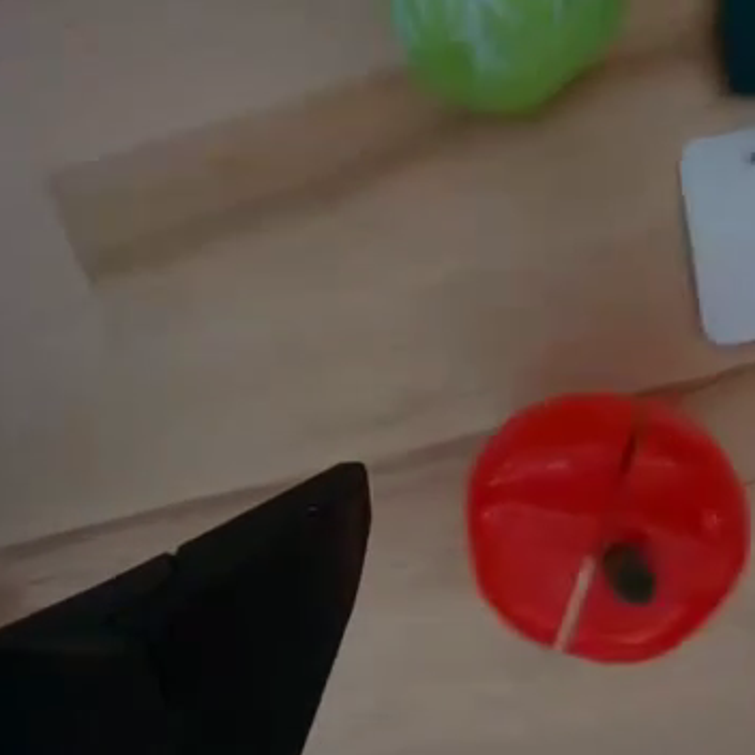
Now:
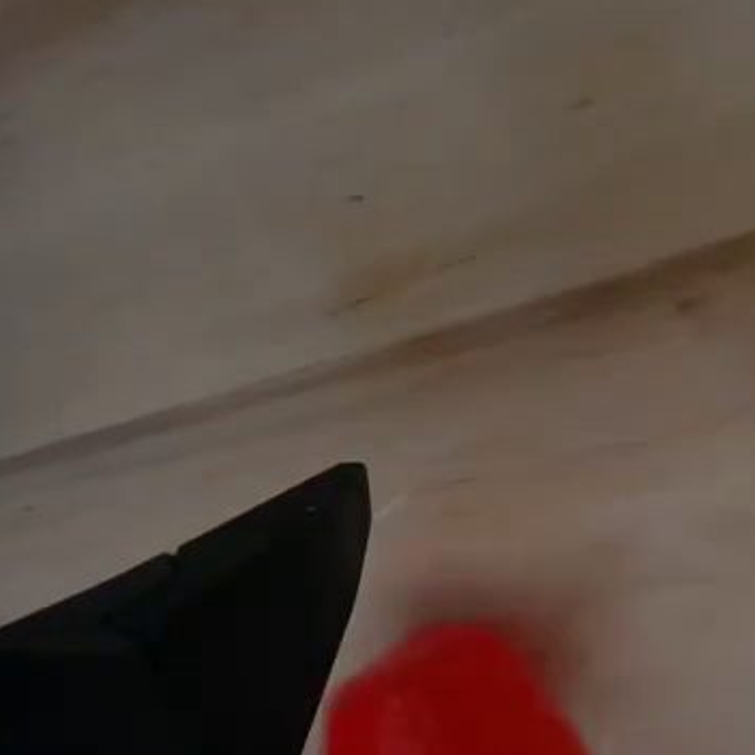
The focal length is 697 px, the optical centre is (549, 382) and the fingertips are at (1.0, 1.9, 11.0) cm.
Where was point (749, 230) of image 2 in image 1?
[664, 384]
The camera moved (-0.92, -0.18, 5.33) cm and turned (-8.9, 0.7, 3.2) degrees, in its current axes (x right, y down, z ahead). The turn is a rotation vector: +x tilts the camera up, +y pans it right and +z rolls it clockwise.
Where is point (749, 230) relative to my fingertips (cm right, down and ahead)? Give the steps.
Match in image 1: (664, 384)
Lens distortion: small
Without the rotation = (664, 384) rotated by (8.9, -0.7, -3.2) degrees = (654, 269)
Shift in x = 654 - 749 = -95 px
Pixels from centre = 654 - 549 = 105 px
Depth = (focal length · move right - pixels from centre · move ahead) / shift = (697 · (-0.92) - 105 · 5.33) / (-95) = (-641.24 - 559.65) / (-95) = -1200.89 / (-95) = 12.6 cm
Right of the camera = (x - centre x) · depth / focal length = (749 - 549) · 12.6 / 697 = 3.6 cm
Down from the camera = (y - centre y) · depth / focal length = (230 - 382) · 12.6 / 697 = -2.7 cm
From the fingertips = (right, down, depth) - fingertips = (3.6, -2.7, 12.6) - (1.0, 1.9, 11.0) = (2.6, -4.6, 1.6) cm
Would closing now pinch that exact spot? no
